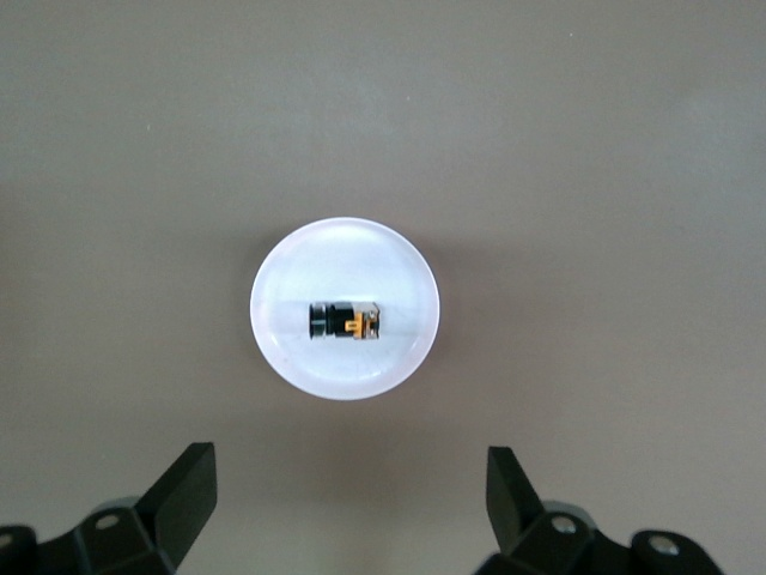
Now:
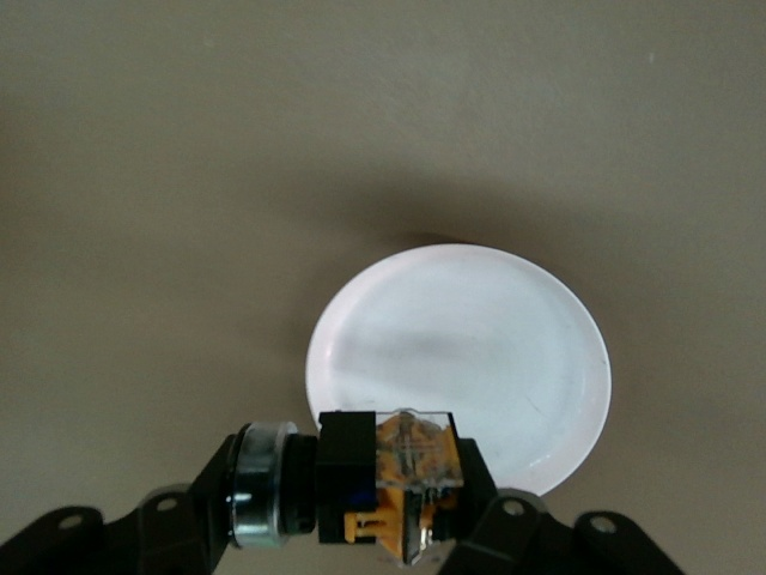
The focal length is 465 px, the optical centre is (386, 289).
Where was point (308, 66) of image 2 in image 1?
[214, 131]
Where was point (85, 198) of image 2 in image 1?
[73, 242]
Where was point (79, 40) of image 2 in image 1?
[57, 138]
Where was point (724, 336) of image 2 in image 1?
[494, 244]
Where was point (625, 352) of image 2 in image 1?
[444, 267]
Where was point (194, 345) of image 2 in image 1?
[169, 329]
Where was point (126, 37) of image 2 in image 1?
[90, 132]
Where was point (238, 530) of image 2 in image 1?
moved
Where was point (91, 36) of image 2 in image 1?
[66, 134]
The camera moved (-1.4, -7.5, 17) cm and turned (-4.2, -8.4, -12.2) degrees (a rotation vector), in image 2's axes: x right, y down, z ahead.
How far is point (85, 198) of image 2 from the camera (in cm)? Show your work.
Match in image 1: (73, 242)
Lens distortion: small
Corrected for the turn = (73, 242) rotated by (4.2, 8.4, 12.2) degrees = (179, 158)
Shift in x = 179 − 85 = 94 px
Pixels from centre = 179 − 386 = -207 px
Depth = (focal length × move right − pixels from centre × move ahead) / shift = (465 × (-1.4) − (-207) × 17) / 94 = (-651 − (-3519)) / 94 = 2868 / 94 = 30.5 cm
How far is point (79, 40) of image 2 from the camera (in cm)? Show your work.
Match in image 1: (57, 138)
Lens distortion: small
Corrected for the turn = (57, 138) rotated by (4.2, 8.4, 12.2) degrees = (181, 57)
Shift in x = 181 − 79 = 102 px
Pixels from centre = 181 − 386 = -205 px
Depth = (focal length × move right − pixels from centre × move ahead) / shift = (465 × (-1.4) − (-205) × 17) / 102 = (-651 − (-3485)) / 102 = 2834 / 102 = 27.8 cm
